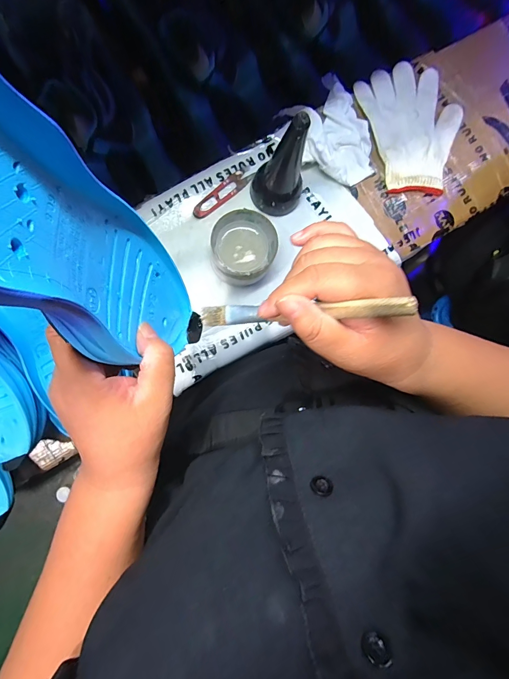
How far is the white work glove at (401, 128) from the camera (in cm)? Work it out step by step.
Endpoints: (405, 61), (405, 192)
Real size ≈ 19.1 cm
Size in the image = 192 - 61 = 131 px
Focal length ≈ 340 px
Distance = focal length · real size / size in the image = 340 · 19.1 / 131 = 49.6 cm
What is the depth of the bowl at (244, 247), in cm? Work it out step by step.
Endpoints: (244, 208), (244, 285)
Real size ≈ 9.8 cm
Size in the image = 285 - 208 = 77 px
Distance = focal length · real size / size in the image = 340 · 9.8 / 77 = 43.3 cm
